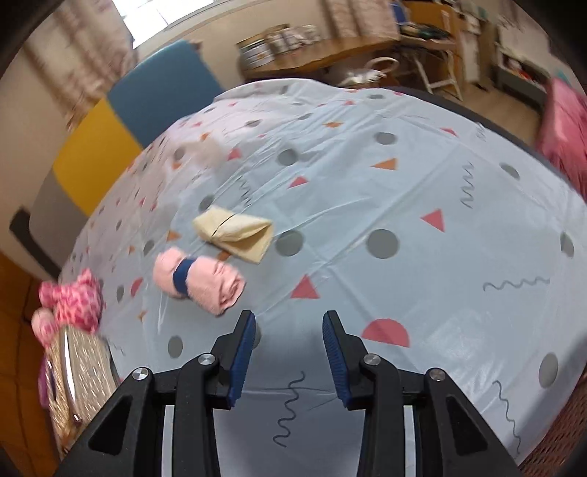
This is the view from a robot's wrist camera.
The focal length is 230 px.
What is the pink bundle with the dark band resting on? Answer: The pale patterned fabric surface
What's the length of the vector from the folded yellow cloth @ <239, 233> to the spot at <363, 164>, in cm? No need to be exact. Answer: 17 centimetres
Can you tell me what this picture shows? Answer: A black two-fingered gripper reaches over a pale surface patterned with dots, triangles and squiggles, where a couple of small fabric-like bundles lie, with a cluttered room behind.
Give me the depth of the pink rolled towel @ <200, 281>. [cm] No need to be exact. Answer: 20 centimetres
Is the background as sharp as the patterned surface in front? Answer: No, the background looks softer and blurrier.
